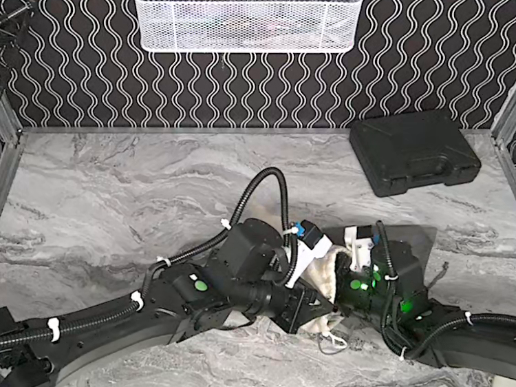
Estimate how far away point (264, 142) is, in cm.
121.7
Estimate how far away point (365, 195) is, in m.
1.115
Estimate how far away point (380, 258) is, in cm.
71.4
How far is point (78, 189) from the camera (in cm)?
112.6
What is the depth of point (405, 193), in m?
1.104
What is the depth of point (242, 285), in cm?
66.2
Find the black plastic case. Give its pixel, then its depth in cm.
(395, 153), 110.7 cm
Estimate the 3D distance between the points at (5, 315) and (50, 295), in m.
0.521
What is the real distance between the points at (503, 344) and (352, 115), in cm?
77.6
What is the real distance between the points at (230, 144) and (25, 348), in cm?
80.6
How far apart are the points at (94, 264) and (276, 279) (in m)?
0.465
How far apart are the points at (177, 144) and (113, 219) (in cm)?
24.5
